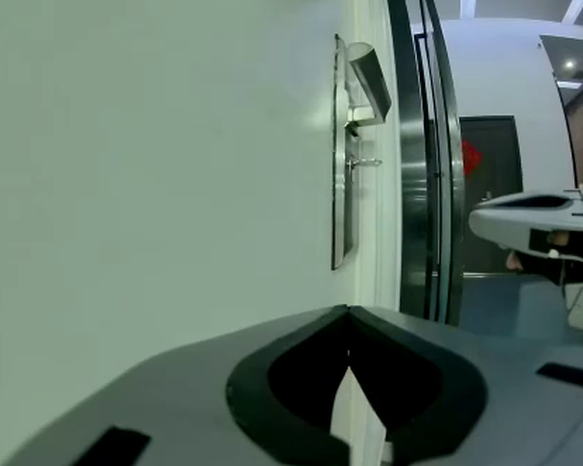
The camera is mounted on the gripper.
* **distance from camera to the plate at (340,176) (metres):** 0.24
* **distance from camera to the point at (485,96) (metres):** 1.89
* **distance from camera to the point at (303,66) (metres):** 0.18
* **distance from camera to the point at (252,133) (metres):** 0.14
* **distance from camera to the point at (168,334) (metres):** 0.10
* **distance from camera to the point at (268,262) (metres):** 0.17
